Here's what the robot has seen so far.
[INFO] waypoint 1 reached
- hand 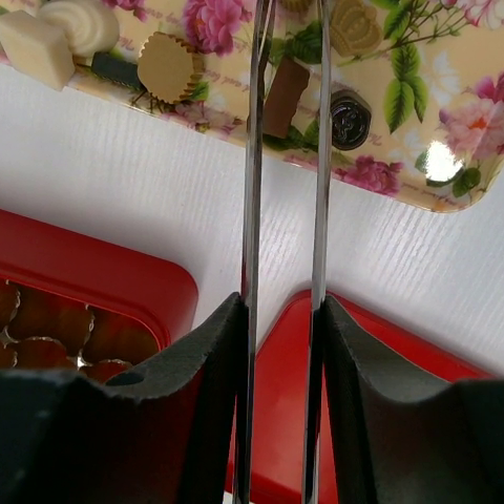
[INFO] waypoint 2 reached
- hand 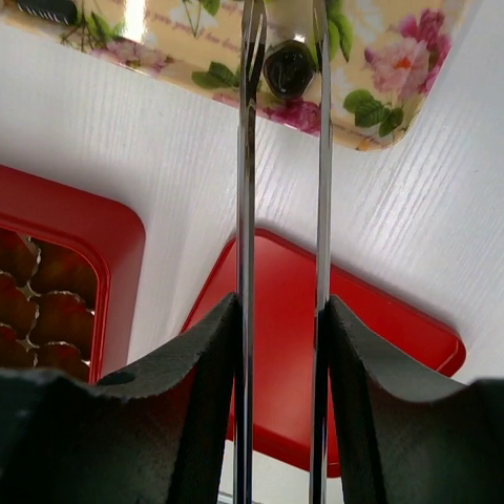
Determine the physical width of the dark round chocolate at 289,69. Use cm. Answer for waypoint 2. 2.6
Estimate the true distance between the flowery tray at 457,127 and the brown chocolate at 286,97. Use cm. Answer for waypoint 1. 8.8
